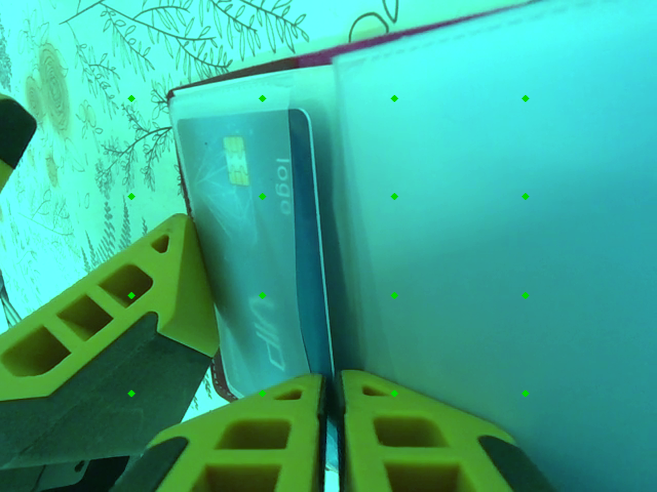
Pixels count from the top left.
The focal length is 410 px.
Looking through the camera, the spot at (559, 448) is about 7 cm away.
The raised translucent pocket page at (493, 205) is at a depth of 6 cm.
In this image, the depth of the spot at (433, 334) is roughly 8 cm.
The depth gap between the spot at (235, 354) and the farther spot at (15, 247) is 27 cm.
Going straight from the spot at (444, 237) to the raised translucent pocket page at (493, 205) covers 1 cm.
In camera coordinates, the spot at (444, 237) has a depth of 7 cm.
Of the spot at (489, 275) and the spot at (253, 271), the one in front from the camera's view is the spot at (489, 275).
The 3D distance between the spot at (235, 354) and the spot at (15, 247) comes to 39 cm.
